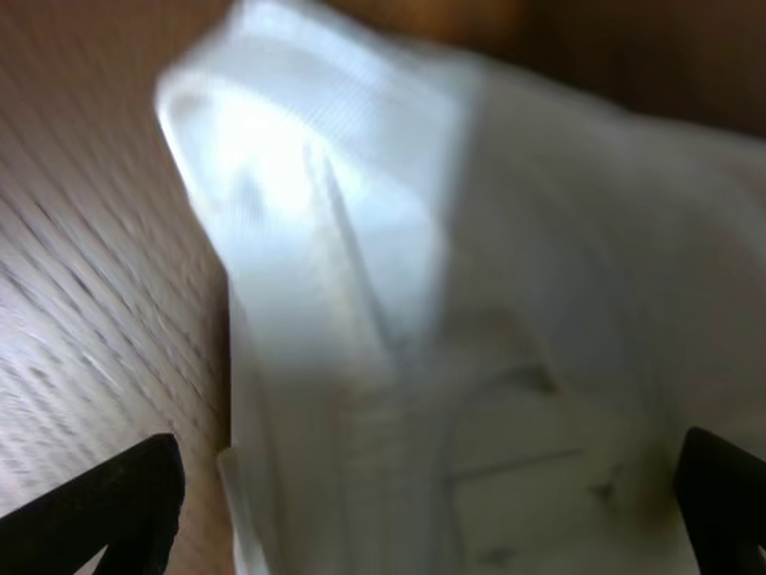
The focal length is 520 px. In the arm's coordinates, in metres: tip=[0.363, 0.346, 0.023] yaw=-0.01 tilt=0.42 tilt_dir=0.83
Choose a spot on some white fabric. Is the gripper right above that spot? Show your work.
White fabric: at (438, 230)
Going straight down, the gripper lands at: (399, 435)
Offset right in the image ≈ 0.009 m
Offset up in the image ≈ 0.045 m
Image right, in the arm's axes = (cos(yaw), sin(yaw)) = (cos(-0.01), sin(-0.01)) = (1.000, -0.010)
Image up, in the arm's axes = (-sin(yaw), cos(yaw)) = (0.010, 1.000)
Move = offset right × image right + offset up × image up = 0.009 × (1.000, -0.010) + 0.045 × (0.010, 1.000) = (0.009, 0.045) m
Goal = tip + move = (0.363, 0.346) + (0.009, 0.045) = (0.372, 0.391) m
Distance to move = √(0.009² + 0.045²) = 0.046 m
Lined up (within 0.02 m)? 0.046 ≥ 0.02, so no
